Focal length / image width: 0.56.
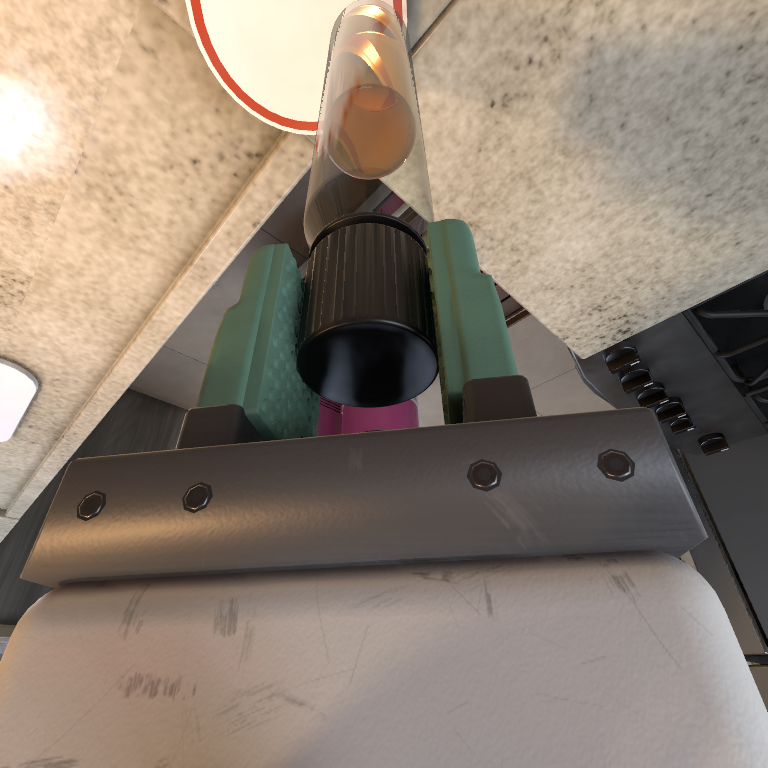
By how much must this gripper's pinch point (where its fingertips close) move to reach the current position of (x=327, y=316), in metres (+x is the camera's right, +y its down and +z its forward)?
(-0.009, 0.013, -0.028)

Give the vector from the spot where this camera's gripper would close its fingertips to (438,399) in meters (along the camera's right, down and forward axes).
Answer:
(0.286, 0.108, 2.174)

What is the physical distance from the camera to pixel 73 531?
0.223 feet

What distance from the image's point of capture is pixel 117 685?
0.054m

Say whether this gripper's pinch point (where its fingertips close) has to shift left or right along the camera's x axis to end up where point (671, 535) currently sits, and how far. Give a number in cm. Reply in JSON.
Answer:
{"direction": "right", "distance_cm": 4.0}

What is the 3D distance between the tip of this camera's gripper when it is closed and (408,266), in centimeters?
2.0

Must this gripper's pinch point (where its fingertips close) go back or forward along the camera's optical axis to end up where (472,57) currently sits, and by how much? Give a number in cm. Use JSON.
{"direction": "forward", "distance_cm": 13.6}

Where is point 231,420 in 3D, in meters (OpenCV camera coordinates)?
(-0.028, 0.007, 0.082)

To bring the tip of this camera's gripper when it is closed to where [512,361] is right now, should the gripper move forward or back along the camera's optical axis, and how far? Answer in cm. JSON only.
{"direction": "back", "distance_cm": 4.6}

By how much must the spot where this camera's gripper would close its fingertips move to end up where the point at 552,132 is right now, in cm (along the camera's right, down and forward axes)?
(11.8, -14.2, 17.2)

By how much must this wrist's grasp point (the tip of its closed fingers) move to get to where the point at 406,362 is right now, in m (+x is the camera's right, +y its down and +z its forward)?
(0.010, 0.023, -0.020)

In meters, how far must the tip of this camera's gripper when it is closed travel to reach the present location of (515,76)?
0.232

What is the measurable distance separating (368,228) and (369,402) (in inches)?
1.80

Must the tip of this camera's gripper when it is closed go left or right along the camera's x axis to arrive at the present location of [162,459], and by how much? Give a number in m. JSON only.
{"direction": "left", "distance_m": 0.032}

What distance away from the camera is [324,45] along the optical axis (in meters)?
0.254

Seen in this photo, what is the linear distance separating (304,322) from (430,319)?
0.030 metres

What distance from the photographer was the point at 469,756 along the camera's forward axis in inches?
1.78

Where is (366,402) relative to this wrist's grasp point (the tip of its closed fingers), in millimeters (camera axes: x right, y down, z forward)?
(-1, 33, -6)

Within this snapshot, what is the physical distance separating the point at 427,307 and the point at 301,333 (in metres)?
0.031

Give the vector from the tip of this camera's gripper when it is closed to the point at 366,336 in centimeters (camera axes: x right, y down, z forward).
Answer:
(0.0, 1.7, -2.8)
